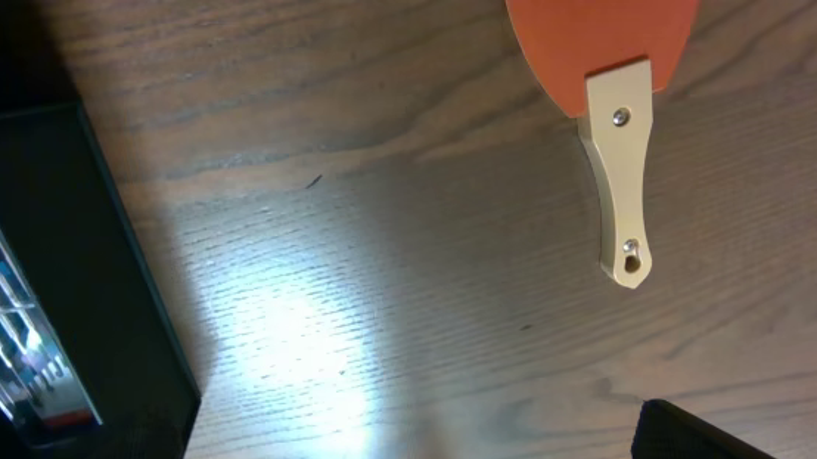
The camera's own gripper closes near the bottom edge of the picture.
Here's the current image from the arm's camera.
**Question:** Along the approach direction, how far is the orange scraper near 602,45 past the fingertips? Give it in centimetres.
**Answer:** 18.2 centimetres from the fingertips.

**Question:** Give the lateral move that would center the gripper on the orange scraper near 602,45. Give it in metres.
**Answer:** 0.095 metres right, more or less.

